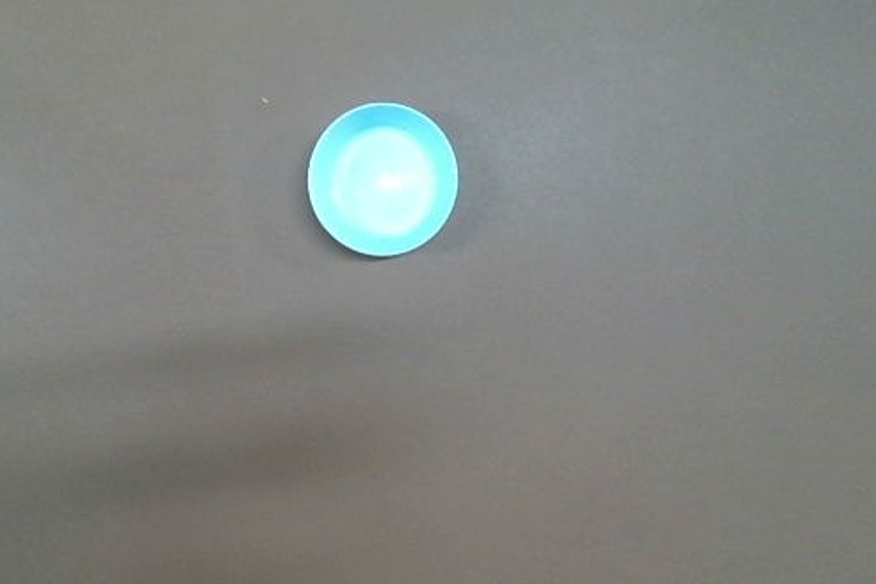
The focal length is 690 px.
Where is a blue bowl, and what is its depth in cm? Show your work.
Pixel: (381, 180)
Opposite edges: (382, 104), (382, 257)
Apparent span = 257 − 104 = 153 px
Actual span ≈ 12.5 cm
Distance from the camera = focal length × actual span ÷ apparent span = 690 × 12.5 ÷ 153 = 56.4 cm
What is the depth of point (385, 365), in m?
0.620
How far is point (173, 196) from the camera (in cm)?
60.2
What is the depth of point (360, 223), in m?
0.597
